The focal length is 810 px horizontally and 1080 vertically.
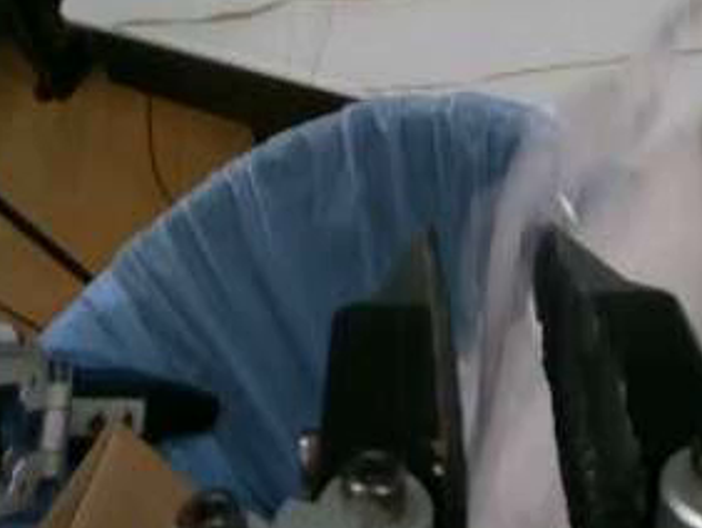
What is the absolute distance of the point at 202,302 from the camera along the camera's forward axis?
0.944ft

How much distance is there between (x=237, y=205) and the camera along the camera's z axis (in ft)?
0.910

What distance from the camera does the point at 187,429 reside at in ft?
0.966

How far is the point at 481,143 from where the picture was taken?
246 mm

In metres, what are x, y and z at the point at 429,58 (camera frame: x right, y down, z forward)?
(0.035, -0.069, 0.362)

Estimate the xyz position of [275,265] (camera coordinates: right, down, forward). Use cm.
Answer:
(-2.6, 0.0, 28.1)

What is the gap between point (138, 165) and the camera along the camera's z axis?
1.853 m

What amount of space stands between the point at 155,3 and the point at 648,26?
29.5 centimetres

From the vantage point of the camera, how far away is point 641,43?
32.0 cm

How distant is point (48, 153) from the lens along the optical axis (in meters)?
2.011

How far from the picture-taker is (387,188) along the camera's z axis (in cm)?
26.4

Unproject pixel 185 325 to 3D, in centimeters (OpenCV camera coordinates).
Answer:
(-5.8, 1.6, 29.1)

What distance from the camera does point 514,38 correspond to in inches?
13.76
